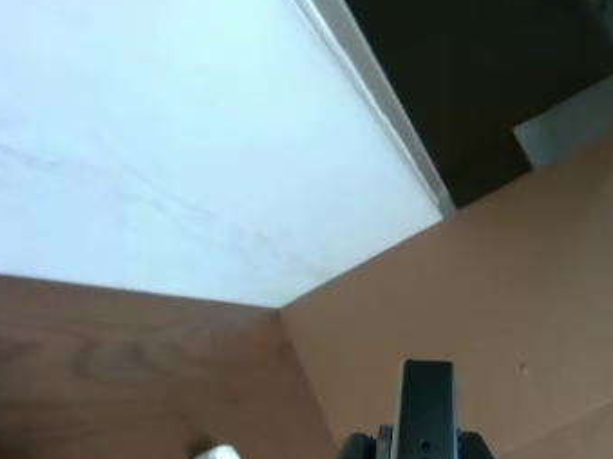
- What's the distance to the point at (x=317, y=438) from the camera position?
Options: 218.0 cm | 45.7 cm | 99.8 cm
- 99.8 cm
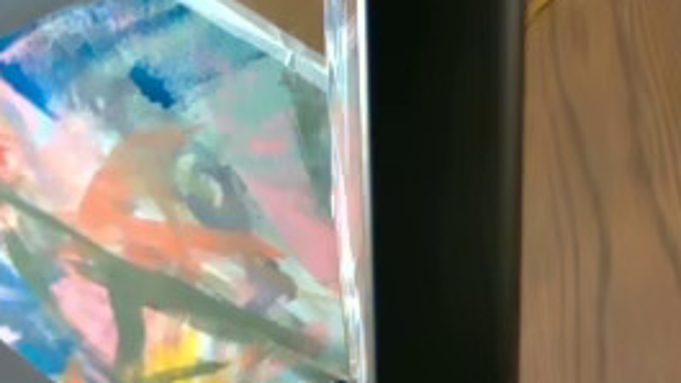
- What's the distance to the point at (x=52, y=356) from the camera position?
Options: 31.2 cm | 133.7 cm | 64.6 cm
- 133.7 cm
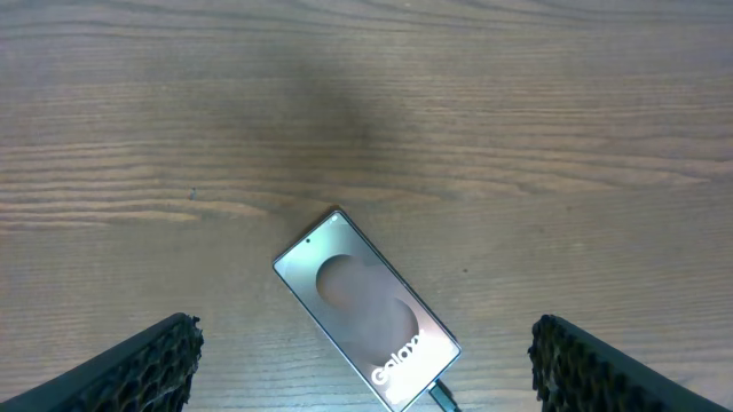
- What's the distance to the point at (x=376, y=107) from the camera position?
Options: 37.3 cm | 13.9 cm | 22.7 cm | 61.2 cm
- 37.3 cm
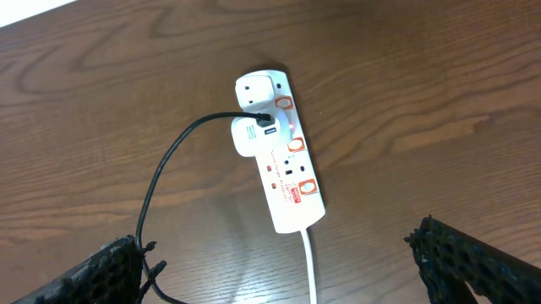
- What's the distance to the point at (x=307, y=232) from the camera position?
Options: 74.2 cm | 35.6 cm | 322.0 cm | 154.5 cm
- 35.6 cm
